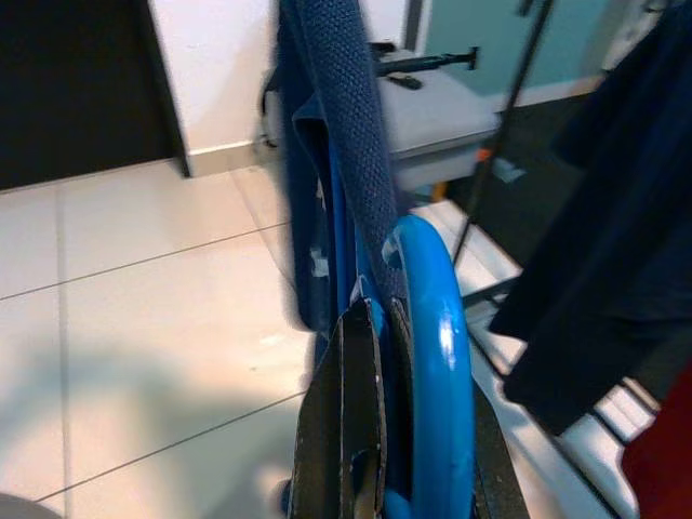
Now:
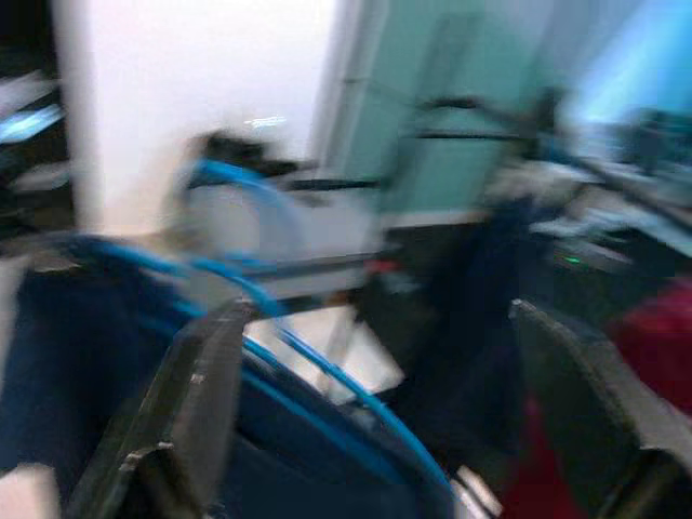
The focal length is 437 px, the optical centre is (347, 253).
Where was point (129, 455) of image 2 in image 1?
on the gripper
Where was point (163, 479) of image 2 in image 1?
on the gripper
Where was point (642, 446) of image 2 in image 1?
on the gripper
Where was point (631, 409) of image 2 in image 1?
on the gripper
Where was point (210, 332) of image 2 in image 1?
on the gripper
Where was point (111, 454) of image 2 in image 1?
on the gripper
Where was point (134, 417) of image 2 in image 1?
on the gripper
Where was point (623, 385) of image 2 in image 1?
on the gripper
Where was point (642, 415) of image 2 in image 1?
on the gripper
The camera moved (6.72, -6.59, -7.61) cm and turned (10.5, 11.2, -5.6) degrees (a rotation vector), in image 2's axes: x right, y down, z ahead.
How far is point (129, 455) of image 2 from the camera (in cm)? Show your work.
Same point in image 1: it moves with the camera, so can't triangulate
Estimated depth ≈ 6.6 cm
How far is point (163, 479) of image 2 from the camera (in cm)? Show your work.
Same point in image 1: it moves with the camera, so can't triangulate
Estimated depth ≈ 6.7 cm
